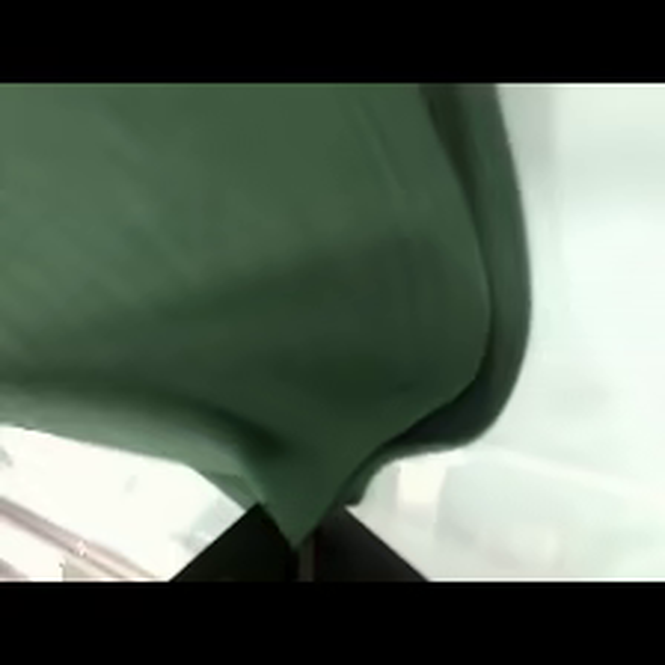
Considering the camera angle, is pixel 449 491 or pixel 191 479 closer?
pixel 449 491

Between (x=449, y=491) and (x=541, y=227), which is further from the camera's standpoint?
(x=449, y=491)

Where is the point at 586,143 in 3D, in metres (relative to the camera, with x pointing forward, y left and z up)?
(0.136, -0.059, 0.045)

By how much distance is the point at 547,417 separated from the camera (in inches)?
7.62

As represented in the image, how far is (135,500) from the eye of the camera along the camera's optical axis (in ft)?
1.355

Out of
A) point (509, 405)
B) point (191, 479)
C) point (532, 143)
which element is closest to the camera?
point (532, 143)

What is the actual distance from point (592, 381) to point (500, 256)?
1.66 inches

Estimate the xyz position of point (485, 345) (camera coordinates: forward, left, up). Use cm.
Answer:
(18.9, -5.5, 0.7)

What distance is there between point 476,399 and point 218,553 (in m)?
0.099

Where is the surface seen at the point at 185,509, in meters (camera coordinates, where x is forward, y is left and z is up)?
(0.379, 0.057, -0.078)

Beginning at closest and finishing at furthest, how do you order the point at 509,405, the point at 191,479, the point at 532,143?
the point at 532,143, the point at 509,405, the point at 191,479

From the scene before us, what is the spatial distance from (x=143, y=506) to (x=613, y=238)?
32.6 centimetres

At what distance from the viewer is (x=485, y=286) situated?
0.576ft

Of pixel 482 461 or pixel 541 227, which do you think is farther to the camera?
pixel 482 461

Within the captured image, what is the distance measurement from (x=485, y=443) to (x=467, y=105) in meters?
0.108

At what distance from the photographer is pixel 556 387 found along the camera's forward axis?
0.185 meters

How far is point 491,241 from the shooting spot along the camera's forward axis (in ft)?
0.545

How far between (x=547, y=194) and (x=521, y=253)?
0.018 metres

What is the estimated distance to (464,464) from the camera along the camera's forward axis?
0.227 meters

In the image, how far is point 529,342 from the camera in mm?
179

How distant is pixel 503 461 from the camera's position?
216mm

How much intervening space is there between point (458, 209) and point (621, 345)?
52mm

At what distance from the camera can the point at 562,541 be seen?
22.6 cm
